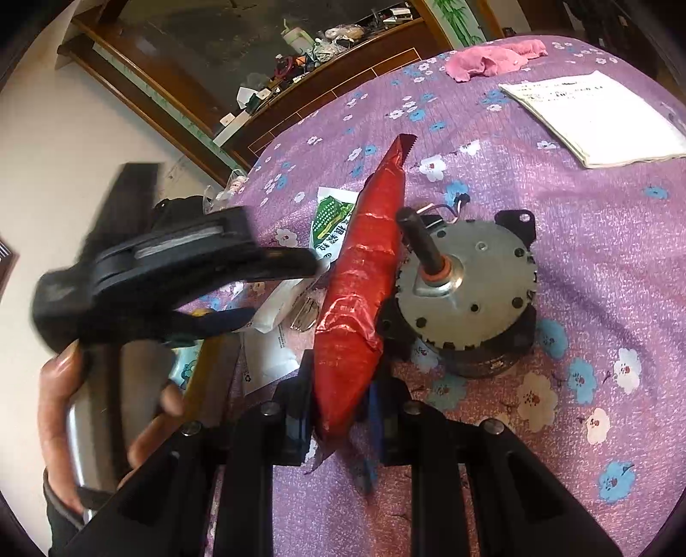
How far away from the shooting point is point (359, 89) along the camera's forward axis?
0.463 meters

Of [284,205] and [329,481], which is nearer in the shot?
[329,481]

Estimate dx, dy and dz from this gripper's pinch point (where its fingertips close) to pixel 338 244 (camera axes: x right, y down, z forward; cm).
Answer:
(-0.4, -7.3, 8.8)

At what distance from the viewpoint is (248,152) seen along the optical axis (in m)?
1.248

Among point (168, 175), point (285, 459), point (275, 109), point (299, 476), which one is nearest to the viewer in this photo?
point (285, 459)

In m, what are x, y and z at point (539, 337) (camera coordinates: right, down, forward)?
(0.098, 0.025, 0.102)

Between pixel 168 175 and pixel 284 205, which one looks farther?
pixel 168 175

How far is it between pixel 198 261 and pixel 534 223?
0.133 metres

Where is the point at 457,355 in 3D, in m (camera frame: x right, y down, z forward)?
(0.042, 0.024, 0.086)

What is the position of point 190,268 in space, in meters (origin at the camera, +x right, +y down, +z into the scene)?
(-0.062, -0.008, 0.096)

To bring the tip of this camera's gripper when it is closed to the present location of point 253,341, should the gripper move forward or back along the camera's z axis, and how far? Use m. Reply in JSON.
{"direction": "forward", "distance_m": 0.093}

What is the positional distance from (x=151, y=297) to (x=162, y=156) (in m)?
1.881

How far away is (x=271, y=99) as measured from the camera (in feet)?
3.141

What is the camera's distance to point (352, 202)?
0.222 meters

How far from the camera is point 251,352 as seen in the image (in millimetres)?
217

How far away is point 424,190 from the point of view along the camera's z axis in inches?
7.62

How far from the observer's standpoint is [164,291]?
9.7cm

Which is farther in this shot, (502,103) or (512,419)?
(502,103)

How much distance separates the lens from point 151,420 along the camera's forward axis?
91 millimetres

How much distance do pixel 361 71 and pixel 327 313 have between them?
3.682 ft

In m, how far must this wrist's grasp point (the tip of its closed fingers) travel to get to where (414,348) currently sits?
0.041

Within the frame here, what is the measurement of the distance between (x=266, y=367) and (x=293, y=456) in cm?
14.4

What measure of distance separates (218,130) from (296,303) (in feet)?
4.771

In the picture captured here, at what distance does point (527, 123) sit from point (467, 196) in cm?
12.3

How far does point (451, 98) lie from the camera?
260 mm

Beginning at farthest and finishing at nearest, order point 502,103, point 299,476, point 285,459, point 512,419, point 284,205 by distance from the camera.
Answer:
1. point 284,205
2. point 502,103
3. point 299,476
4. point 512,419
5. point 285,459

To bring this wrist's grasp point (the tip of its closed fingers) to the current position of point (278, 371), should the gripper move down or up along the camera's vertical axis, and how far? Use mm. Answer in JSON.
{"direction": "down", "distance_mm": 28}
